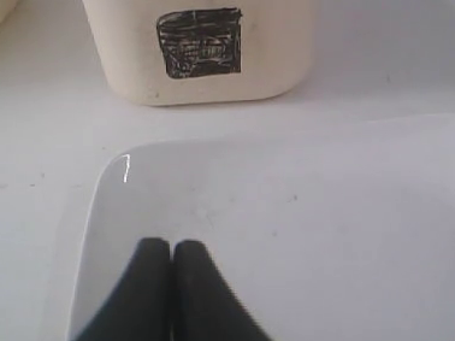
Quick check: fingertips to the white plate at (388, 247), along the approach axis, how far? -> Roughly 17.3 cm.
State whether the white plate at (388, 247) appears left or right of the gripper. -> Right.
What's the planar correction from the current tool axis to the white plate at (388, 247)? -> 12.1 cm right, 10.5 cm down.
